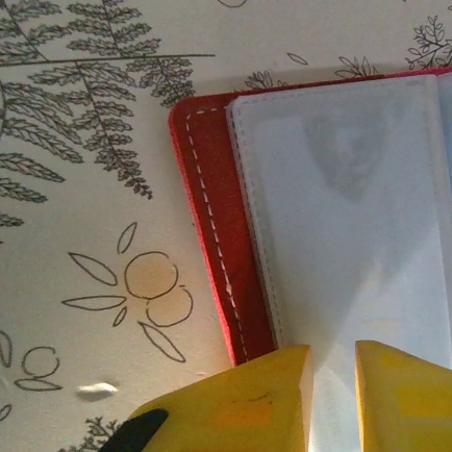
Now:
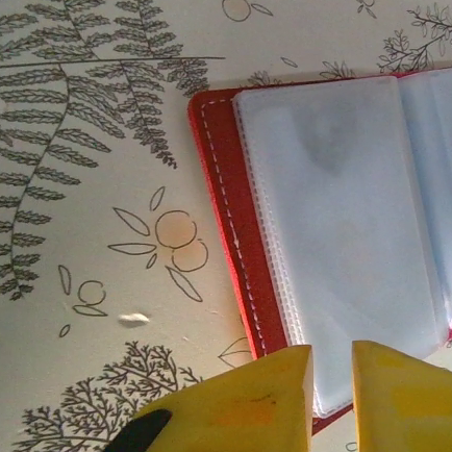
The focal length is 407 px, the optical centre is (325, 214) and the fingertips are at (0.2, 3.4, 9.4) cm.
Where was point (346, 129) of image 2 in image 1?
[367, 139]
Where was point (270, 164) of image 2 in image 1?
[273, 186]
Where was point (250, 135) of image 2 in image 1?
[247, 153]
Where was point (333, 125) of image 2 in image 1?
[352, 134]
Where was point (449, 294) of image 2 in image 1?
out of view
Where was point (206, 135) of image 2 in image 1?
[192, 155]
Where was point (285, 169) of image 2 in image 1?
[292, 193]
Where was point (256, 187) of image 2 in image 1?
[255, 219]
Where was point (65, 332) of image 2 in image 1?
[4, 415]
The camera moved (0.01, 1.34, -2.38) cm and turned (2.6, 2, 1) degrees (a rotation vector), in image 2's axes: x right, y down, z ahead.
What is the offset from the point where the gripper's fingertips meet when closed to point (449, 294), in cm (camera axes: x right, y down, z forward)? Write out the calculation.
Match in image 1: out of view, so can't triangulate
Depth by eye ≈ 15.1 cm
Right of the camera = (x − centre x) × depth ÷ focal length = (449 − 325) × 15.1 ÷ 407 = 4.6 cm
Down from the camera = (y − centre y) × depth ÷ focal length = (294 − 214) × 15.1 ÷ 407 = 3.0 cm
Offset = (right, down, depth) − fingertips = (4.6, 3.0, 15.1) − (0.2, 3.4, 9.4) = (4.4, -0.4, 5.7) cm
Between the fingers? no
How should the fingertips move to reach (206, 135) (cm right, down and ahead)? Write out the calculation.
Match in image 1: (192, 155)
Lens distortion: small
With the camera's turn undone = (192, 155) rotated by (-2.6, -2, -1) degrees = (176, 176)
Parallax in y = 176 − 135 = 41 px
Pixels from centre = 176 − 214 = -38 px
Depth = (focal length × move down − pixels from centre × move ahead) ÷ parallax = (407 × 1.34 − (-38) × (-2.38)) ÷ 41 = (545.38 − 90.44) ÷ 41 = 454.94 ÷ 41 = 11.1 cm
Right of the camera = (x − centre x) × depth ÷ focal length = (206 − 325) × 11.1 ÷ 407 = -3.2 cm
Down from the camera = (y − centre y) × depth ÷ focal length = (135 − 214) × 11.1 ÷ 407 = -2.2 cm
Offset = (right, down, depth) − fingertips = (-3.2, -2.2, 11.1) − (0.2, 3.4, 9.4) = (-3.4, -5.6, 1.7) cm
Between the fingers? no
